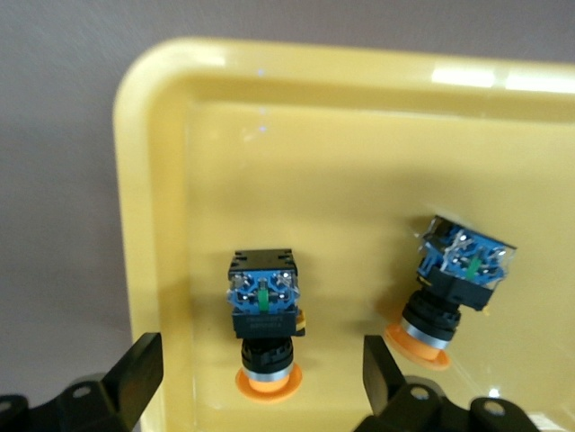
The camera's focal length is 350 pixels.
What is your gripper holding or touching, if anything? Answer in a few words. Nothing, it looks empty.
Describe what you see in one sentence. Two push-button switches with orange ends and blue and black bodies lie in a yellow tray on a grey surface, with black gripper fingers at the bottom edge.
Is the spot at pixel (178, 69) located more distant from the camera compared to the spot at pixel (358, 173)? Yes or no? No.
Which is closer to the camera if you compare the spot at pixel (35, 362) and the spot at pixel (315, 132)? The spot at pixel (315, 132) is nearer.
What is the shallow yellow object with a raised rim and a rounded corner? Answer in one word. Tray
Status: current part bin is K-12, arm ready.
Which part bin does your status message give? The current part bin is K-12.
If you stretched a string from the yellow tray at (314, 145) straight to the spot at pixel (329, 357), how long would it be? My estimate is 14 cm.
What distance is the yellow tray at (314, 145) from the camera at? Depth: 18 cm.
